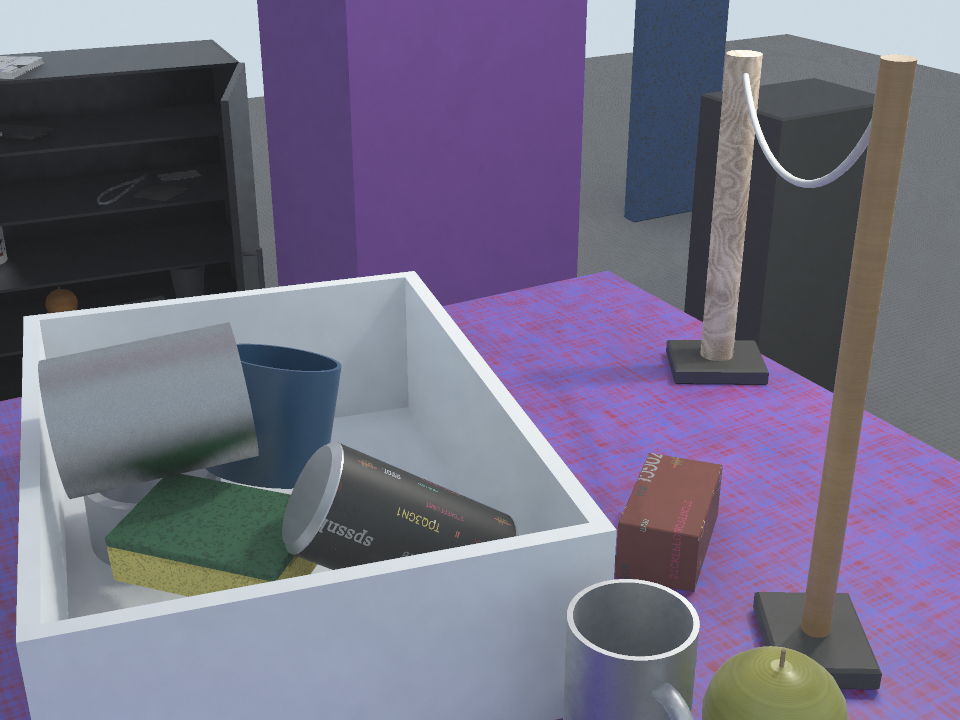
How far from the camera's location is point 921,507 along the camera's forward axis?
88.7 cm

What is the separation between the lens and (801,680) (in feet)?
2.013

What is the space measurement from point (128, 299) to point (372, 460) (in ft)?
7.363

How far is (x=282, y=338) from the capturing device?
3.157 feet

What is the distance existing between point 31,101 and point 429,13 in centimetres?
117.8

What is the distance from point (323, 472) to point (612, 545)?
0.160 m

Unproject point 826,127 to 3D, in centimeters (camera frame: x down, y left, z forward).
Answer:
(-38.9, -58.0, 203.7)

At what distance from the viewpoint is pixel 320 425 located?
81.2cm

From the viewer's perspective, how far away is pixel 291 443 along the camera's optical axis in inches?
31.44

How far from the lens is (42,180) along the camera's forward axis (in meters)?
2.663

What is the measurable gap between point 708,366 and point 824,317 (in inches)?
48.20

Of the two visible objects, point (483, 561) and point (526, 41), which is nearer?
point (483, 561)

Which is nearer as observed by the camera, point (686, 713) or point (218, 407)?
point (686, 713)

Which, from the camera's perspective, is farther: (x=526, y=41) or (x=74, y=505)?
(x=526, y=41)

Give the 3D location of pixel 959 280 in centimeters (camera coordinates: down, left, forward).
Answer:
(-21.5, -129.5, 328.7)

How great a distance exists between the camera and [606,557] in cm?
64.8

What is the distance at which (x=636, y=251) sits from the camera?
349.1 centimetres
